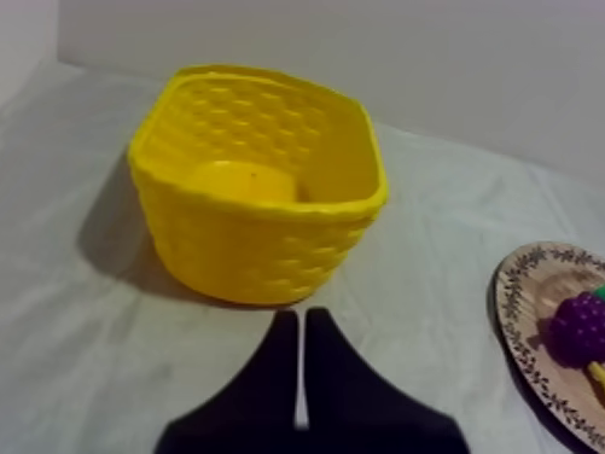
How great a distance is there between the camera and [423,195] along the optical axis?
0.575 metres

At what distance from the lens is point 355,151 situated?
43.0cm

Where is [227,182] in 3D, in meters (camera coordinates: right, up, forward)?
(-0.080, 0.047, 0.493)

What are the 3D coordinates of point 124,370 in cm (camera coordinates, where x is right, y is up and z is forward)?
(-12.2, -9.9, 29.5)

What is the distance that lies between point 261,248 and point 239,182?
7.89 inches

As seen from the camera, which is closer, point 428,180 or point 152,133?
point 152,133

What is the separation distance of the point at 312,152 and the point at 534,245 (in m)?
0.296

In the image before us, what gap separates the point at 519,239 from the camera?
0.551 meters

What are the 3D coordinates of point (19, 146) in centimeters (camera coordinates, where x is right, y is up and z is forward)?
(-32.5, 9.4, 46.3)

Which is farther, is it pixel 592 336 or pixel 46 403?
pixel 592 336

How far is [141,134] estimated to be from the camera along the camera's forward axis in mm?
328

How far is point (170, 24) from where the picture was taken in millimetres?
616

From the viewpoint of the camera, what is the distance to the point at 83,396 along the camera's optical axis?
0.883ft

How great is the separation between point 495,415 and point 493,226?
28.5 centimetres

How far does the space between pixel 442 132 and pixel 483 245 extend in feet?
0.862

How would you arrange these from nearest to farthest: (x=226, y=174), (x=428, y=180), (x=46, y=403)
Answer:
(x=46, y=403) < (x=226, y=174) < (x=428, y=180)

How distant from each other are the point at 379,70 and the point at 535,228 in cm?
32.0

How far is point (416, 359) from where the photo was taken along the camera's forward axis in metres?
0.365

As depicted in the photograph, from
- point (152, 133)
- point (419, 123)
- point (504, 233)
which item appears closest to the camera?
point (152, 133)

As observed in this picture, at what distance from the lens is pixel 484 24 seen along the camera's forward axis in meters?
0.613

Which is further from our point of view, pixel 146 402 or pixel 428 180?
pixel 428 180

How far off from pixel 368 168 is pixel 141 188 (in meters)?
0.181

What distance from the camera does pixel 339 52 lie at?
646 millimetres
